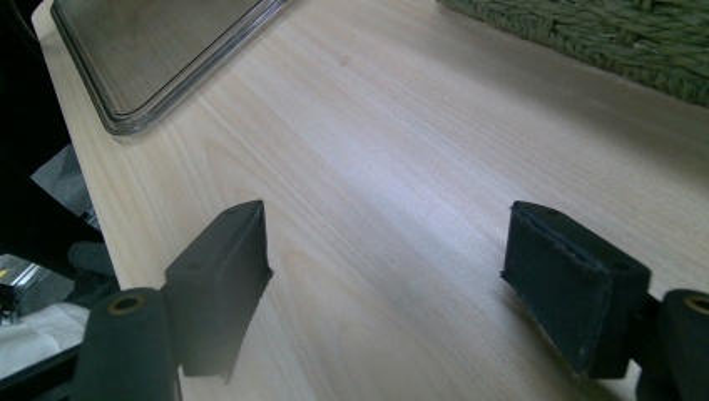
[request] Which one's nearer, the point at (179, 249) or the point at (403, 182)?
[reply] Pretty sure it's the point at (403, 182).
[request] The point at (418, 370) or the point at (315, 137), which one's closer?
[reply] the point at (418, 370)
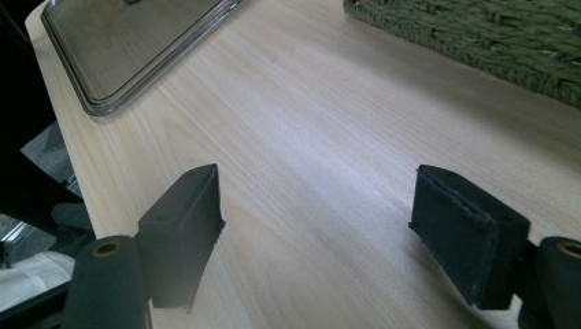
[request] Which one's nearer, the point at (393, 114) or the point at (226, 99)?
[reply] Pretty sure it's the point at (393, 114).
[request] The point at (133, 102) or the point at (392, 62), which one's closer?
[reply] the point at (392, 62)
